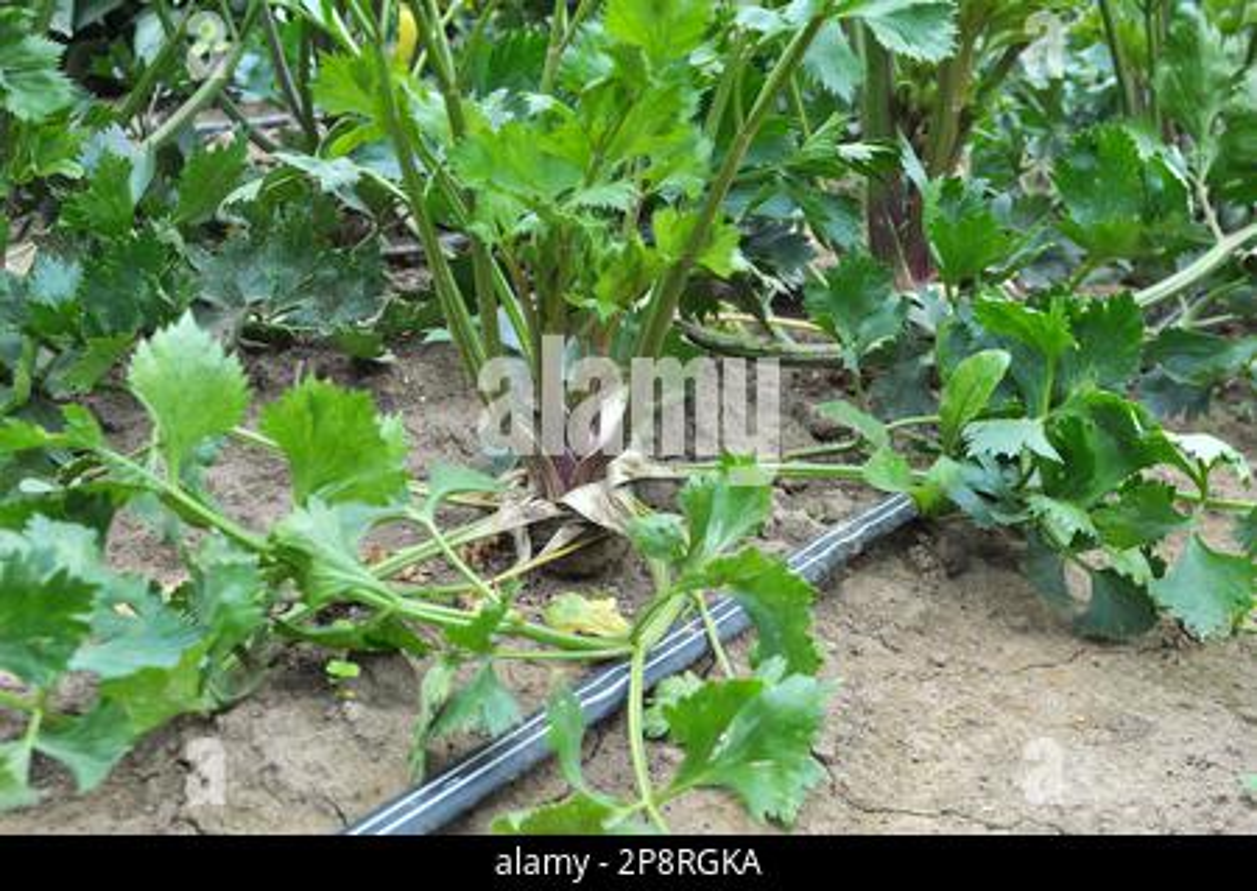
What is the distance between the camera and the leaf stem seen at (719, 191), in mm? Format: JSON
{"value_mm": 1121}

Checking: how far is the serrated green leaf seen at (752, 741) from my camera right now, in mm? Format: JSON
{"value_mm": 981}

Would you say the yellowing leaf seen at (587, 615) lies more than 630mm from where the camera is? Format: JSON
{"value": true}

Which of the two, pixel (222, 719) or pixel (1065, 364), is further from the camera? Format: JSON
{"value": "pixel (1065, 364)"}

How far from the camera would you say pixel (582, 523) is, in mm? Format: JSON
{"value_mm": 1192}

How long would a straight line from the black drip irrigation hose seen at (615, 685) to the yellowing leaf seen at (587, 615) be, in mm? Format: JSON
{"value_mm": 34}

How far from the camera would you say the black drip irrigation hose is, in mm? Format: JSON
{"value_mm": 1084}

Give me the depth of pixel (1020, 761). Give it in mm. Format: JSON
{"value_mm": 1092}

